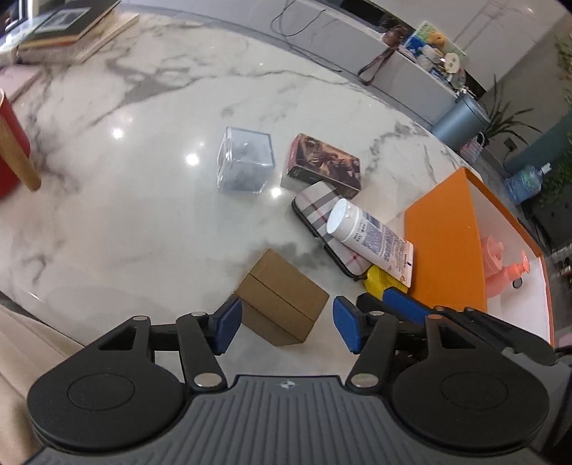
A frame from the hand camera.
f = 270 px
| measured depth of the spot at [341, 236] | 0.24 metres |
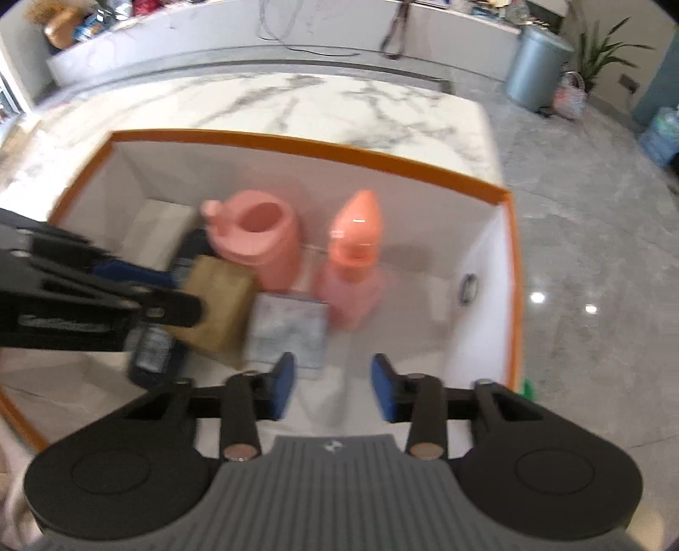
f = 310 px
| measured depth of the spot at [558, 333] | 0.66 metres |
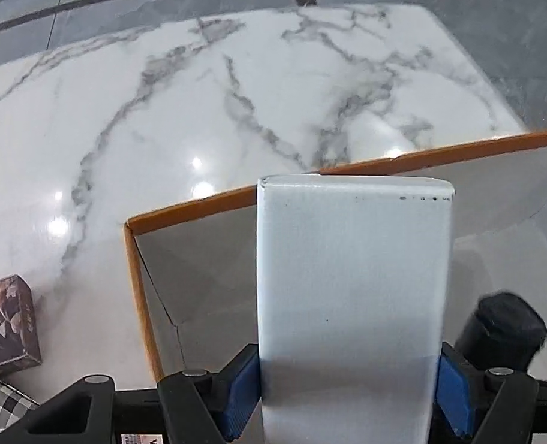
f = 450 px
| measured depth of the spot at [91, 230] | 0.30 metres |
